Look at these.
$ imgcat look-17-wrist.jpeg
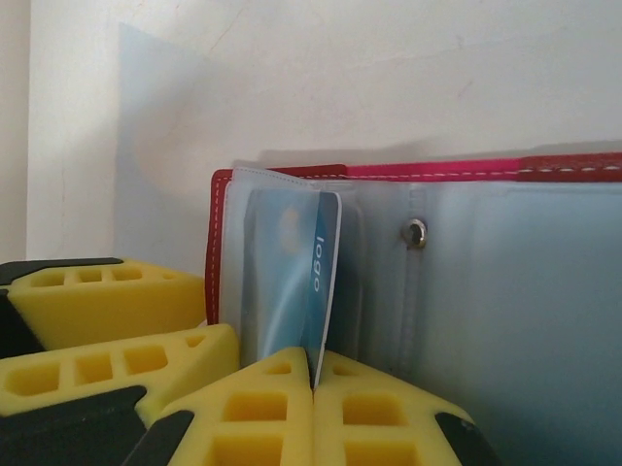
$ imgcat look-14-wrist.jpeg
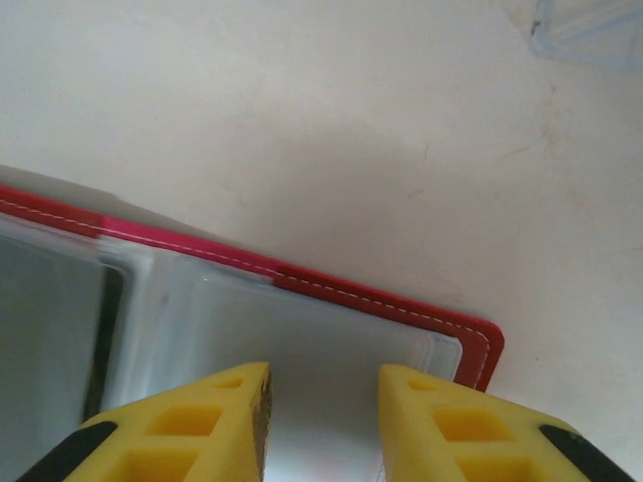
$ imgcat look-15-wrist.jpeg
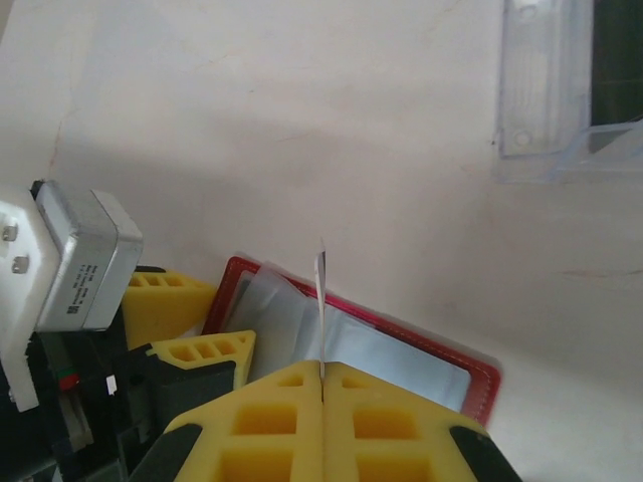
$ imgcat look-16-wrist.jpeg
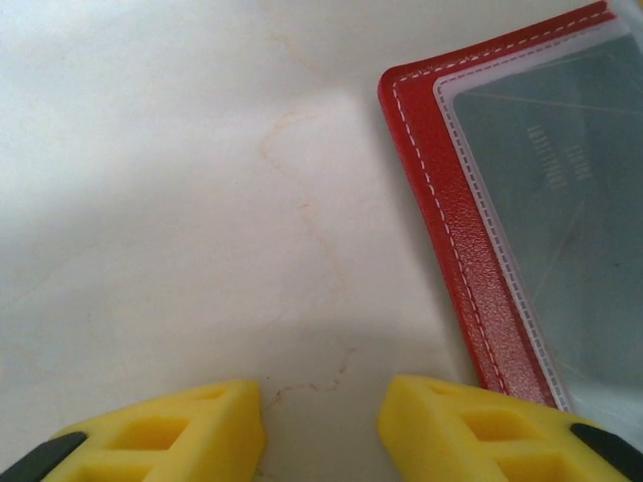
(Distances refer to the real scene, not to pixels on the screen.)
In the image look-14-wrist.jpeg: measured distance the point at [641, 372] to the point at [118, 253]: 13 cm
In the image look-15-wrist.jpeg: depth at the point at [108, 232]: 13 cm
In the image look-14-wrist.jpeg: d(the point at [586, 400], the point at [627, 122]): 7 cm
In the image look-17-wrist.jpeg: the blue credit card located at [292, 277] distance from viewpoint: 11 cm
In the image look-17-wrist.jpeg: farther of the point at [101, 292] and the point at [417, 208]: The point at [101, 292]
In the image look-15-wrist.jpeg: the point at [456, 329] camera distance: 18 cm
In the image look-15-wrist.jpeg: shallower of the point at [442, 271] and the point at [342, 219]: The point at [442, 271]
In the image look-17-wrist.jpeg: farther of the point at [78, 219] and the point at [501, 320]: The point at [78, 219]
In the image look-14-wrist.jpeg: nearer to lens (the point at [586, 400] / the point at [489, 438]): The point at [489, 438]
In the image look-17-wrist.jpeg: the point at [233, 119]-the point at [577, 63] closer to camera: The point at [577, 63]
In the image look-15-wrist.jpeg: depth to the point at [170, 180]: 29 cm
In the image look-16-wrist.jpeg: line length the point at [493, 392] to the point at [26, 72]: 13 cm
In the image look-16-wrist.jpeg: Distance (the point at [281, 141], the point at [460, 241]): 5 cm
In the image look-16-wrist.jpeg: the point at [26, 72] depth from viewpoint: 10 cm
